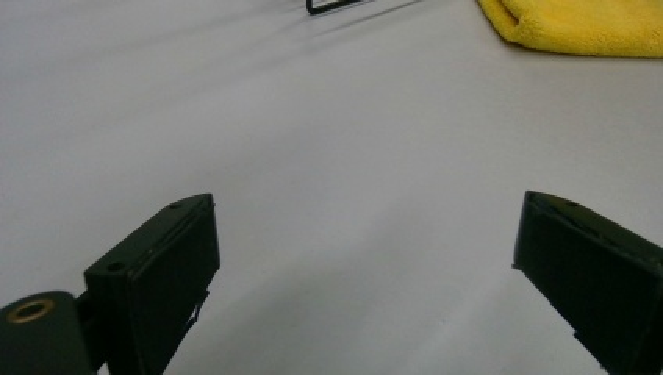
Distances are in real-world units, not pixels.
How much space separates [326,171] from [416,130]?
0.200 ft

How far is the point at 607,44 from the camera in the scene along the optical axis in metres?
0.25

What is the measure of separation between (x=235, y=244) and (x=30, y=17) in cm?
22.9

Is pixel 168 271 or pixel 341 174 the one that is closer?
pixel 168 271

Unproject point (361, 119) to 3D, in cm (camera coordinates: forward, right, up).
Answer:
(19.5, 1.7, 3.9)

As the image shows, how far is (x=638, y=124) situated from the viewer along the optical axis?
21.2 centimetres

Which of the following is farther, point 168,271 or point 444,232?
point 444,232

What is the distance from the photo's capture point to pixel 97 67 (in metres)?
0.20

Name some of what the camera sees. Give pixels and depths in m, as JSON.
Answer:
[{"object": "cloth", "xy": [579, 24], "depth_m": 0.253}]

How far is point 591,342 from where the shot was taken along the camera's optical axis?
0.07 meters

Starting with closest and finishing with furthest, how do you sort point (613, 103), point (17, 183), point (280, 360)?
point (280, 360) → point (17, 183) → point (613, 103)

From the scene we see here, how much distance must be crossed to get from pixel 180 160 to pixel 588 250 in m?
0.16

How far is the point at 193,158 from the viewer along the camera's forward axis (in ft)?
0.55

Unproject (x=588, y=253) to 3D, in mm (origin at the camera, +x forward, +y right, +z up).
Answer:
(69, 53, -14)

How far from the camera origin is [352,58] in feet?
0.75

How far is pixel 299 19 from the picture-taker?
254 millimetres

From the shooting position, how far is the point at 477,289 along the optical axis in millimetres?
140

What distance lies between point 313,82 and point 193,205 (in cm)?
14.6
